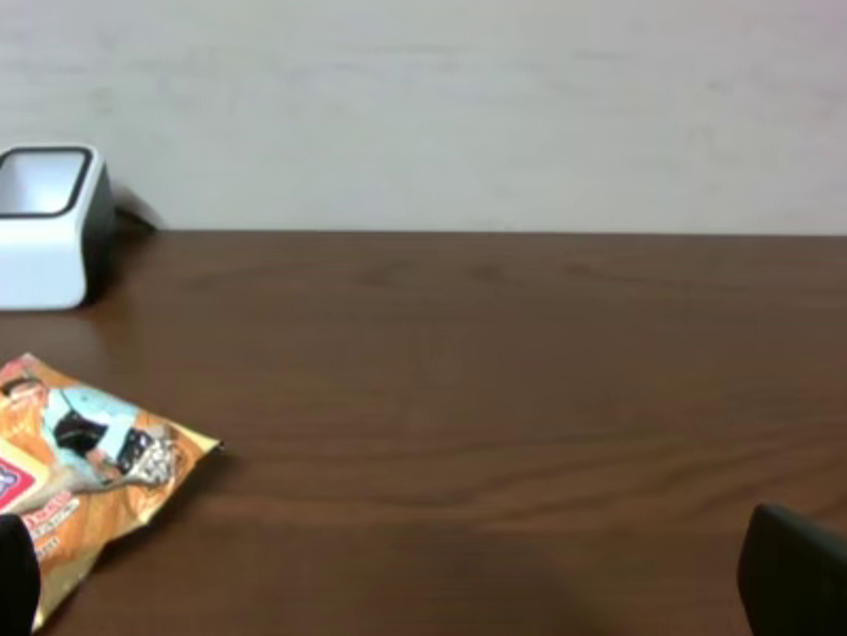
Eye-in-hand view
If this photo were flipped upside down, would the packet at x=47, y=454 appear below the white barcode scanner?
no

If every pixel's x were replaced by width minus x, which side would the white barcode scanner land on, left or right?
right

